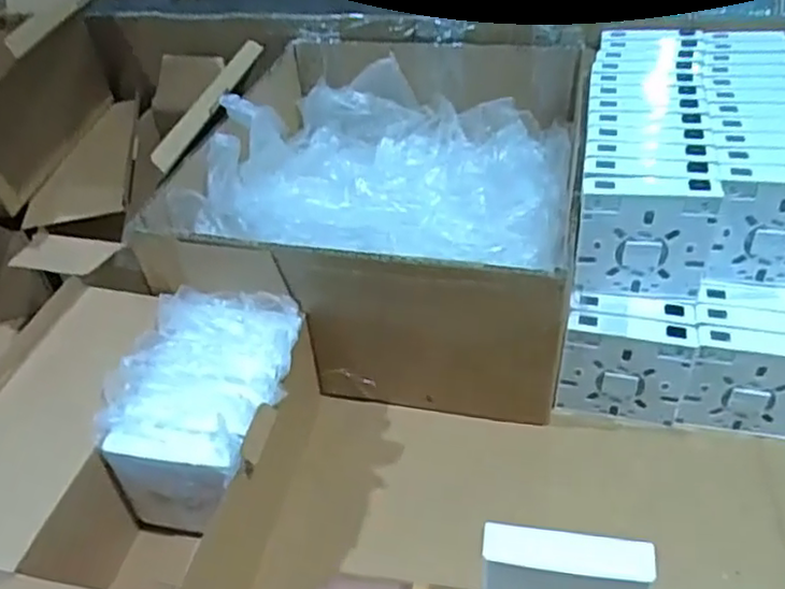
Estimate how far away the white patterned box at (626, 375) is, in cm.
50.0
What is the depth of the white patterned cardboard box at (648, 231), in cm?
47.4
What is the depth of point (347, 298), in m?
0.534
